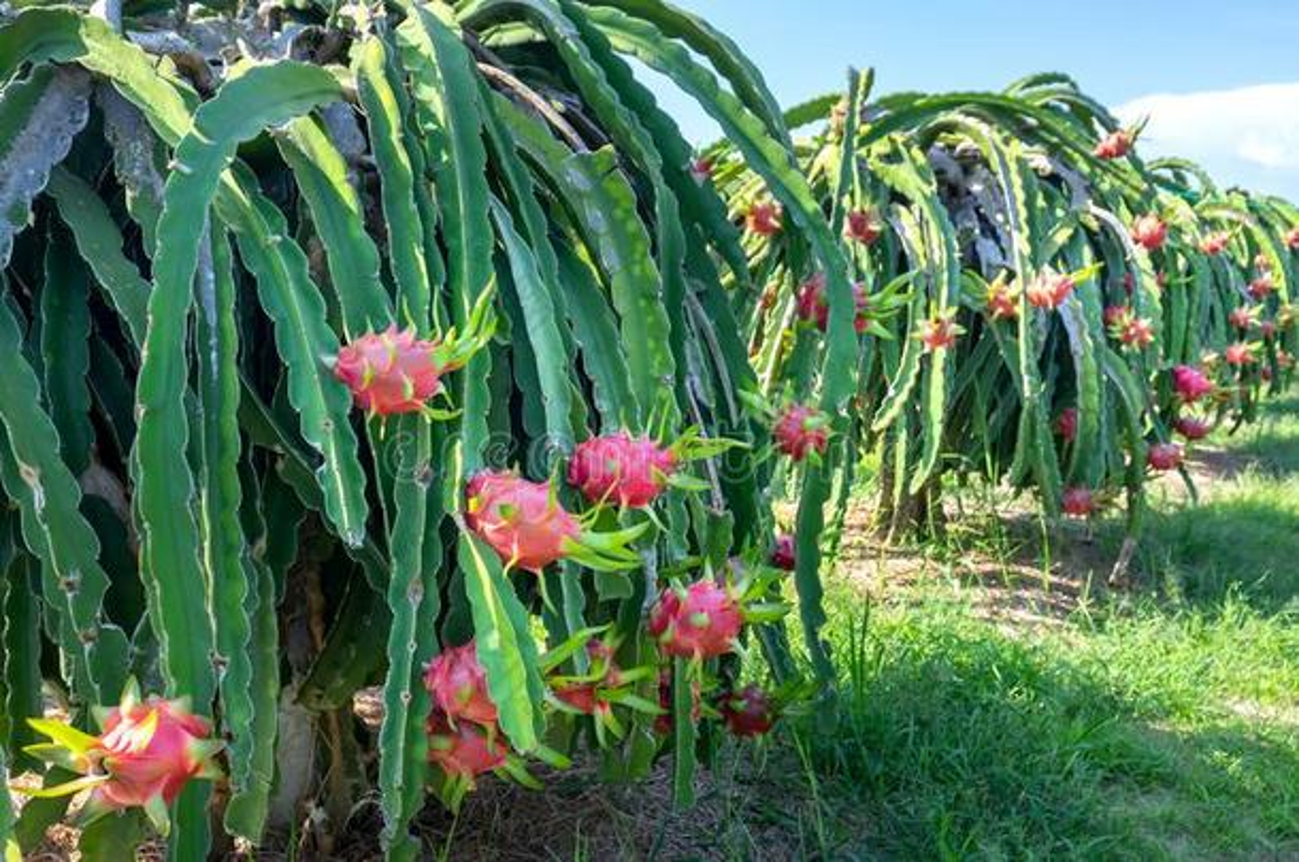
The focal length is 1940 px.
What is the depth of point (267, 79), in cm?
176.0
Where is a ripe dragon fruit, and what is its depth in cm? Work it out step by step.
Position in the image: (133, 756)
Edges: (30, 752), (222, 746)
Apparent size = √((222 − 30)² + (752 − 746)²) = 192 px
Actual size ≈ 15.0 cm
Depth = focal length × actual size / apparent size = 1940 × 15.0 / 192 = 151.6 cm
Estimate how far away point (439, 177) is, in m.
1.806
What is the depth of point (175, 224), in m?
1.627
